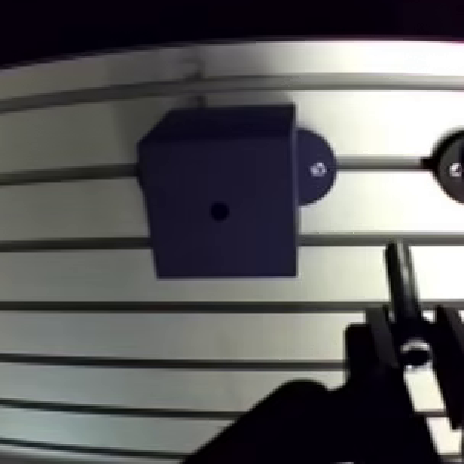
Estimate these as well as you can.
would the dark blue block at [217, 150] be more than 6 inches across
Answer yes or no. no
Report the depth value at the dark blue block at [217, 150]. Use inches. A rough figure will do. Don't use digits. eleven inches
